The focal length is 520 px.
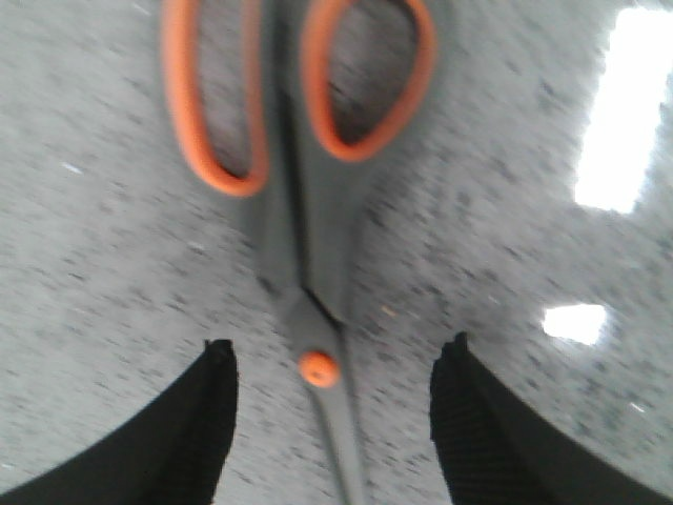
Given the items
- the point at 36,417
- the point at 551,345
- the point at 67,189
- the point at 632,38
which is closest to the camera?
the point at 632,38

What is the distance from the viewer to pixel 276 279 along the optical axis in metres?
0.160

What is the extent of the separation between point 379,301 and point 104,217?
0.095 m

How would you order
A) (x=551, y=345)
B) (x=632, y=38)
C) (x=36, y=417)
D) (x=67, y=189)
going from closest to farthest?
1. (x=632, y=38)
2. (x=551, y=345)
3. (x=67, y=189)
4. (x=36, y=417)

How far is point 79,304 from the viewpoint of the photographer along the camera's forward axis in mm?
185

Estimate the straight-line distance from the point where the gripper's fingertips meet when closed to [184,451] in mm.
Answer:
45

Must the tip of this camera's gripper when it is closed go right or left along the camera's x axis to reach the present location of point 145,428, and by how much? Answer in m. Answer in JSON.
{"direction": "left", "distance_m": 0.028}

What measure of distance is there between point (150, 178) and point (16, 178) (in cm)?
5.2

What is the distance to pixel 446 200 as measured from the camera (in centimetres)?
14.4

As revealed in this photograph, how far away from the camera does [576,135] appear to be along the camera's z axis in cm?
13.2

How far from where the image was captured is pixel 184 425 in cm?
7.8

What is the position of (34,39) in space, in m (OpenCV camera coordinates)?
(-0.095, -0.060, 0.164)

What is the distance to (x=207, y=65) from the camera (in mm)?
153

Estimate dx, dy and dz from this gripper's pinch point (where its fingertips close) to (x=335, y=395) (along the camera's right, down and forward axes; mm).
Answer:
(0, 19, 49)

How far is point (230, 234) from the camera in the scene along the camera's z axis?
16.4cm

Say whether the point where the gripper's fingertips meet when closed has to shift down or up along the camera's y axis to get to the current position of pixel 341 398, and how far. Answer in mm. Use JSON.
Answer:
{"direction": "down", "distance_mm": 20}

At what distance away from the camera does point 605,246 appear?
136 millimetres

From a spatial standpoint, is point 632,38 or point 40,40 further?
point 40,40

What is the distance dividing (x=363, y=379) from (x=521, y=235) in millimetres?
66

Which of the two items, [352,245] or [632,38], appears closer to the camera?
[632,38]

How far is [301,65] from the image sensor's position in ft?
0.458

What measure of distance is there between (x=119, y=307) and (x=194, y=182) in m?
0.055

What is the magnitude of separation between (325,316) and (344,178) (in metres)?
0.043

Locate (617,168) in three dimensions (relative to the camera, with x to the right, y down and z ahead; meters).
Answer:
(0.070, -0.016, 0.131)

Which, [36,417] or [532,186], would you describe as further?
[36,417]

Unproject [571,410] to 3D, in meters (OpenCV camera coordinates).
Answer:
(0.067, 0.051, 0.149)
